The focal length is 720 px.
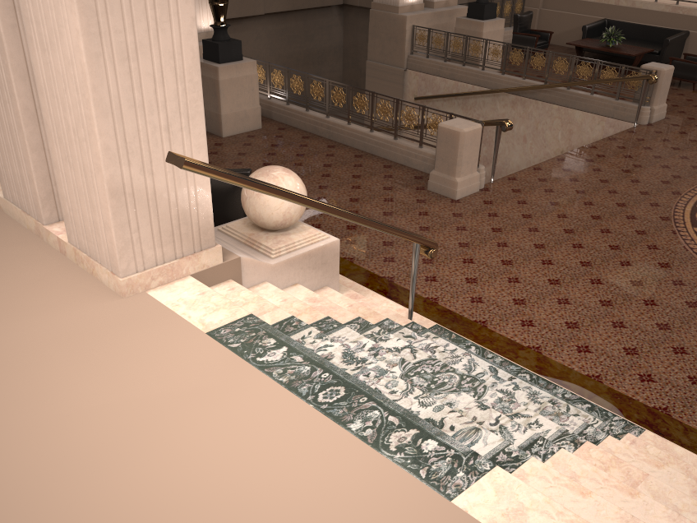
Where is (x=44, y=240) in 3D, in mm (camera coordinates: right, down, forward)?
(-2139, -143, 5145)

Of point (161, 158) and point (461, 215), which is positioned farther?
point (461, 215)

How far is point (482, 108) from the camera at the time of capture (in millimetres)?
13676

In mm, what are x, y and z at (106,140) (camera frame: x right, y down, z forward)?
(-1329, -659, 4074)

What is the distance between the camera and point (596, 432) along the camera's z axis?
4195 millimetres

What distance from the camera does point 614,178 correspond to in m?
9.41

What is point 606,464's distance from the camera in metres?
3.76

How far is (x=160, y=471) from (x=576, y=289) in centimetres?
472

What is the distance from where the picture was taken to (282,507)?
2.92 metres

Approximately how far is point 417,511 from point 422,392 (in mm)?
1027

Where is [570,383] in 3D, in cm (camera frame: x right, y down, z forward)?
(168, 92, 539)

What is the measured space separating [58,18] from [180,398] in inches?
81.6

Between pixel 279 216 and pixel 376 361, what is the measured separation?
1568 millimetres

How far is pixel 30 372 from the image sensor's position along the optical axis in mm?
3733

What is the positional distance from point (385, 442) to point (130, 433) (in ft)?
3.91

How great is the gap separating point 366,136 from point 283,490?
7.57 meters

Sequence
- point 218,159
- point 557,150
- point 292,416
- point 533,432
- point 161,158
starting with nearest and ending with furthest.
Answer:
1. point 292,416
2. point 533,432
3. point 161,158
4. point 218,159
5. point 557,150

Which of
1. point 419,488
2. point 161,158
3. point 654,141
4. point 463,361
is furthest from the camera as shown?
point 654,141

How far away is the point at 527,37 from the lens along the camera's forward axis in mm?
15638

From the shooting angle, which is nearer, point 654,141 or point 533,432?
point 533,432

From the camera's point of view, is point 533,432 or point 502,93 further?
point 502,93

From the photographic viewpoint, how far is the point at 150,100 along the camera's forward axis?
13.7 ft

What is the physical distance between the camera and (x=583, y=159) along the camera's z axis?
1008 centimetres
